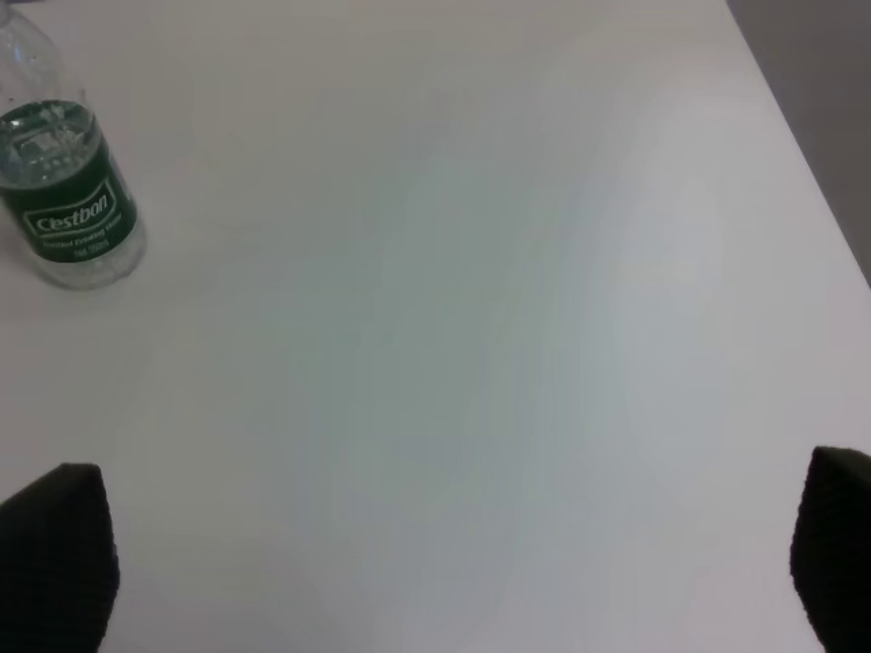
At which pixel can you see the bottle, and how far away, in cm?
<68, 197>, 28.8 cm

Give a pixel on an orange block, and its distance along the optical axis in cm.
This photo doesn't show any orange block.

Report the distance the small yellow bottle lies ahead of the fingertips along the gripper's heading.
I can't see the small yellow bottle here.

